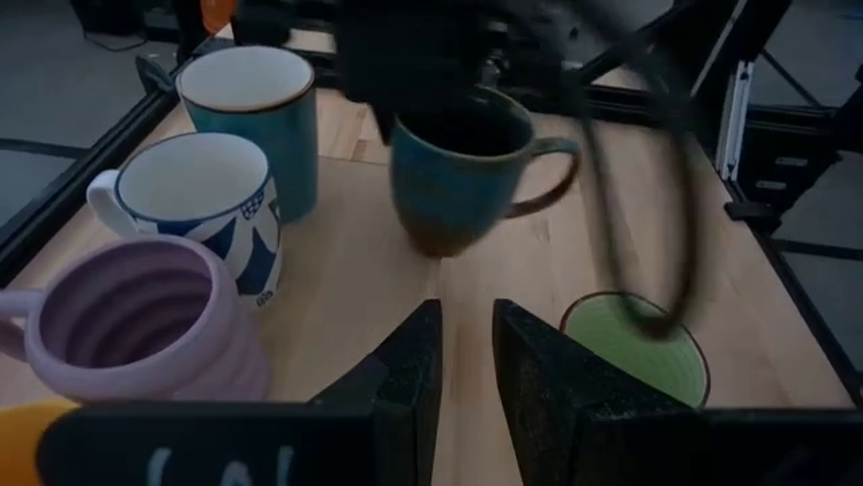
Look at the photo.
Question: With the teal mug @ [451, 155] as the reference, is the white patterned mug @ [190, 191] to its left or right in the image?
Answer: left

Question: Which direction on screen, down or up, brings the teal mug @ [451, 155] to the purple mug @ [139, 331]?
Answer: down

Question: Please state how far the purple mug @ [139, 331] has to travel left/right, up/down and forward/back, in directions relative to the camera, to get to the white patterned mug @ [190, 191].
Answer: right by 2.7 cm / up by 7.8 cm / forward by 0.4 cm

